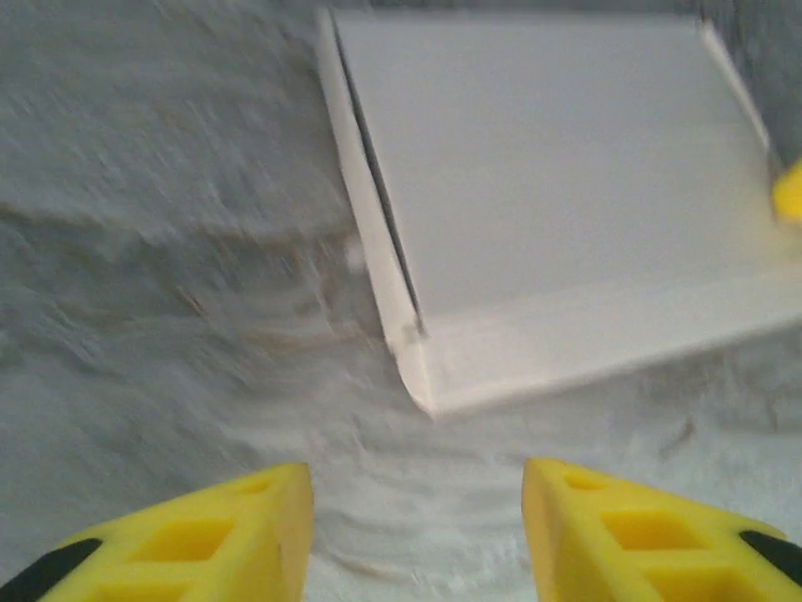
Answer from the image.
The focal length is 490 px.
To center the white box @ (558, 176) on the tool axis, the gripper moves 5.6 centimeters to the right and 3.3 centimeters up.
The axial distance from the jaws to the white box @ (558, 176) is 12.5 centimeters.
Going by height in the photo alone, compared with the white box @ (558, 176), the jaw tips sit lower.
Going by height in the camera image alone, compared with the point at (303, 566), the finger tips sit higher.
